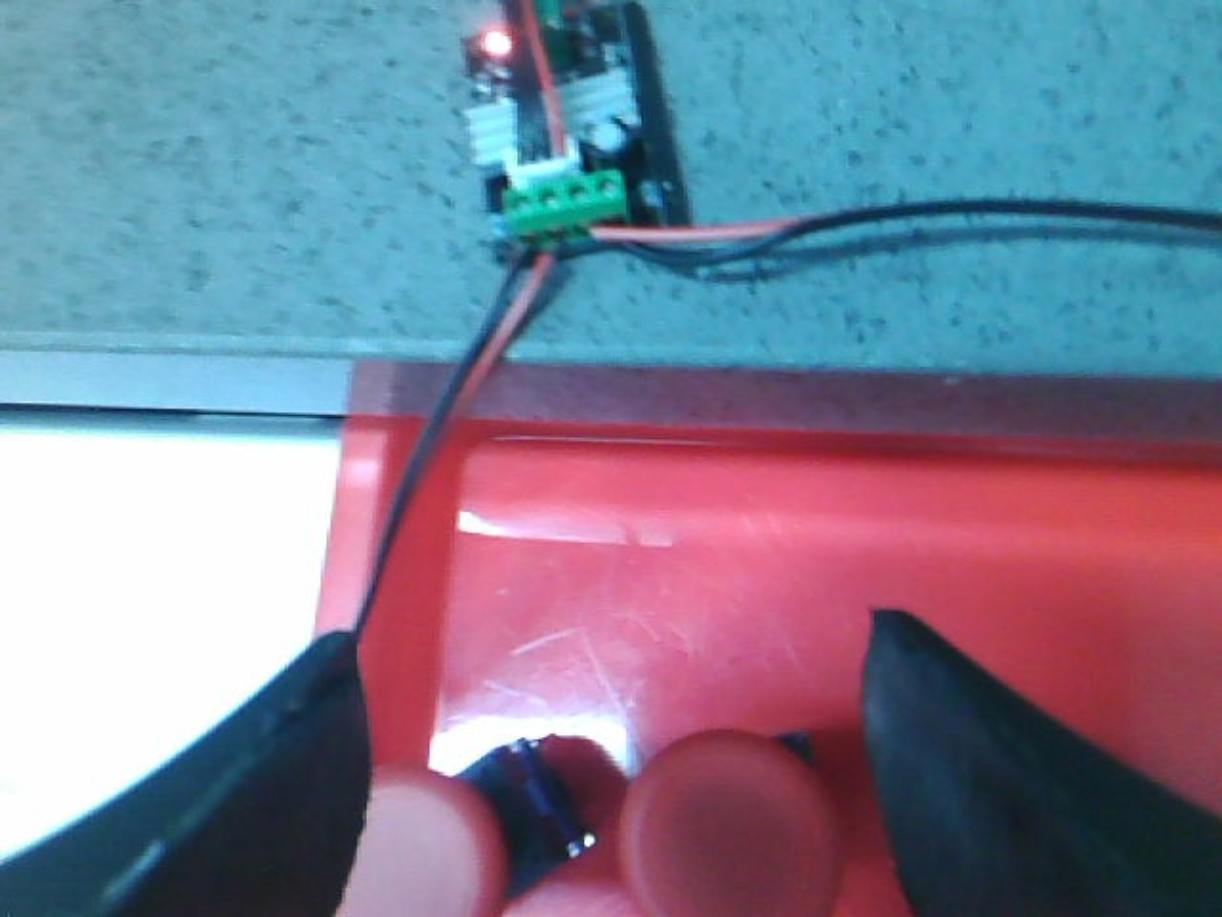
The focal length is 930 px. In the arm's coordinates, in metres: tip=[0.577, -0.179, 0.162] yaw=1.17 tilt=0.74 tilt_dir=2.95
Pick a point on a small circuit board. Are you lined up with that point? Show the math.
Small circuit board: at (613, 172)
Spot straight below the gripper: (682, 721)
Offset right in the image ≈ -0.002 m
Offset up in the image ≈ 0.092 m
Image right, in the arm's axes = (cos(yaw), sin(yaw)) = (cos(1.17), sin(1.17)) = (0.390, 0.921)
Image up, in the arm's axes = (-sin(yaw), cos(yaw)) = (-0.921, 0.390)
Move = offset right × image right + offset up × image up = -0.002 × (0.390, 0.921) + 0.092 × (-0.921, 0.390) = (-0.086, 0.034) m
New position = tip + move = (0.577, -0.179) + (-0.086, 0.034) = (0.491, -0.145) m
Length of the move = √((-0.086)² + 0.034²) = 0.092 m
Lined up (within 0.02 m)? 0.092 ≥ 0.02, so no
